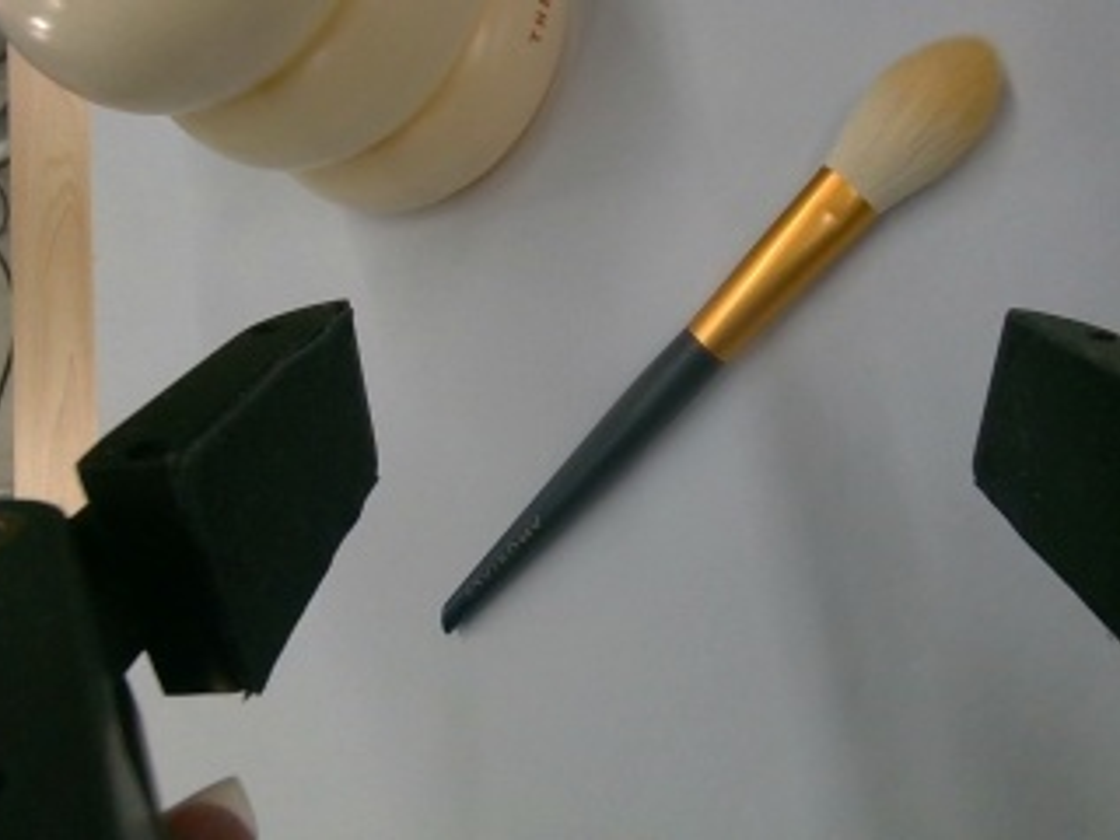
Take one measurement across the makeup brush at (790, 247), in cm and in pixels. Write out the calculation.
Physical size ≈ 15.4 cm
Edges: (501, 538), (988, 50)
Size in pixels = √((988 - 501)² + (538 - 50)²) = 689 px
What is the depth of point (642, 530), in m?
0.185
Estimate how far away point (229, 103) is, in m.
0.156
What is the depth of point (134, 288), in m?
0.280
